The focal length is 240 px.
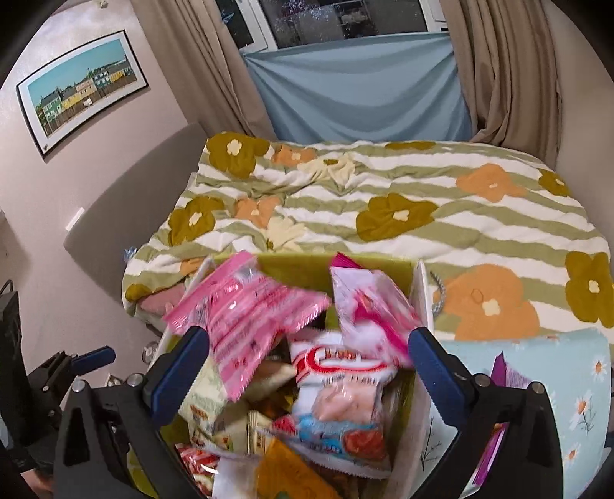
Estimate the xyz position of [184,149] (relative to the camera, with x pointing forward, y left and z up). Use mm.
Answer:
(1131, 720, 657)

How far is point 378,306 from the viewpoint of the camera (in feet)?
0.520

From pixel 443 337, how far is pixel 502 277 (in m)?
0.238

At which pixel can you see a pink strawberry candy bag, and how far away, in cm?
(368, 307), 16.1 cm

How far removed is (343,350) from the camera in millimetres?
165

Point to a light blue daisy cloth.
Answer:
(575, 368)

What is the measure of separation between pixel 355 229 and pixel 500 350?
0.520 metres

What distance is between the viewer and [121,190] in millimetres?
826

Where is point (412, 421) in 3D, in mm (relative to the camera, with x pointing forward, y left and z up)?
(118, -69, -106)

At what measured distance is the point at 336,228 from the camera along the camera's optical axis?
0.691m

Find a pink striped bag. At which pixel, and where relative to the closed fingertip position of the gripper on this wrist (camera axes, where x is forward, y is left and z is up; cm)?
(249, 318), offset (4.6, 4.6, -0.8)

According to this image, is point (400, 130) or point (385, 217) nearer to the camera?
point (385, 217)

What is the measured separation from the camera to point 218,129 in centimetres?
126.2

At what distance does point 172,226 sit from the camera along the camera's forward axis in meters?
0.873

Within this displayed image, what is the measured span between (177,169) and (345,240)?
1052mm

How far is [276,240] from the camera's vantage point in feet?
2.382

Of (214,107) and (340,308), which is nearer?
(340,308)

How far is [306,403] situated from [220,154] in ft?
3.480

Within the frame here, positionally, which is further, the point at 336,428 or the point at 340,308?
the point at 340,308

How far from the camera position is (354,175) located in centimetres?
85.0

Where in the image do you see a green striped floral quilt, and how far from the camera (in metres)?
[383, 215], 0.676 metres
